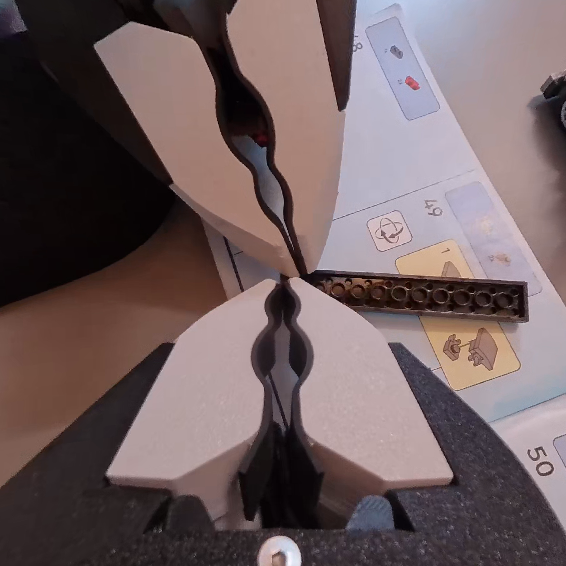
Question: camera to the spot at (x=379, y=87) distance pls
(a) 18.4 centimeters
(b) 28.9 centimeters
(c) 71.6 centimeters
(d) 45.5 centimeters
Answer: a

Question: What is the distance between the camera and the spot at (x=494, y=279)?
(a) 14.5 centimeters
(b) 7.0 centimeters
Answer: a

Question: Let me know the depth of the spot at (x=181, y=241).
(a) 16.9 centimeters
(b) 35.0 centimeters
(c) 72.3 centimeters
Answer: a

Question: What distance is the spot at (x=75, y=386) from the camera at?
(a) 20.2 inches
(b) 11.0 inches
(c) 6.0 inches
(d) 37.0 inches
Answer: c

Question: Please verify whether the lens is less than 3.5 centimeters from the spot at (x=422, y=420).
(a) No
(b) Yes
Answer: a

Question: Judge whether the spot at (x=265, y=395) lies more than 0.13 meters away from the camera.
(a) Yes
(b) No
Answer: b

